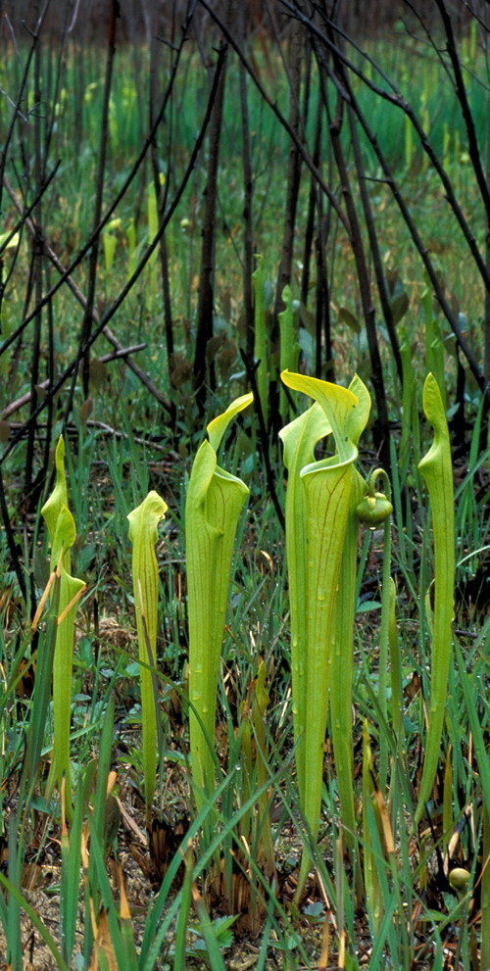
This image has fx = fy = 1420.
Please verify whether the lens is less than 2 ft from the pitcher plant tube seen at (317, 570). Reply YES or NO.
=> NO
What is the distance between the pitcher plant tube seen at (317, 570) and the spot at pixel (254, 743), measured point to point? [feet]
=> approx. 0.9 ft
Next, the distance between the spot at pixel (338, 557) and the spot at pixel (202, 800). [feet]
=> approx. 1.0 ft
